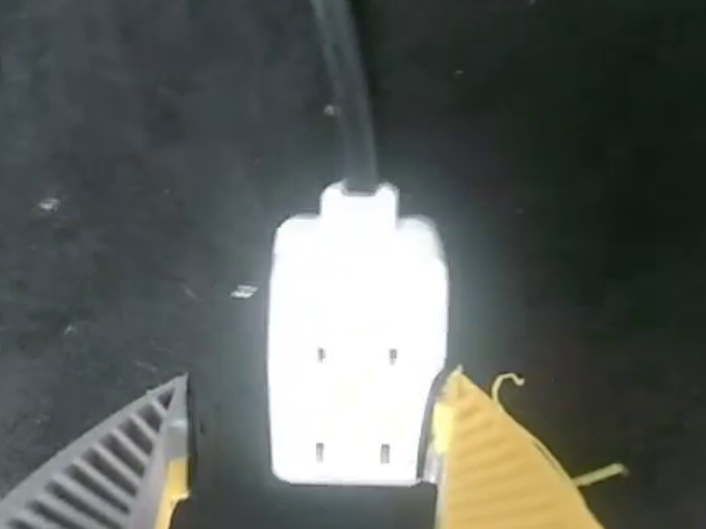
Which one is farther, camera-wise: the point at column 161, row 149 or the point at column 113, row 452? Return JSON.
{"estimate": "point at column 161, row 149"}
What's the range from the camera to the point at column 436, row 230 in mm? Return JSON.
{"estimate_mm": 133}
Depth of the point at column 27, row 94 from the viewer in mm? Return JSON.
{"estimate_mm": 117}
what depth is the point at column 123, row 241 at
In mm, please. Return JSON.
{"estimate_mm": 135}
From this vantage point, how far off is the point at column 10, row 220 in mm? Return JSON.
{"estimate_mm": 131}
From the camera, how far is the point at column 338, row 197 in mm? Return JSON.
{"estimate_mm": 129}
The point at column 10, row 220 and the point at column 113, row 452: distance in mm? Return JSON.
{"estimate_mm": 54}
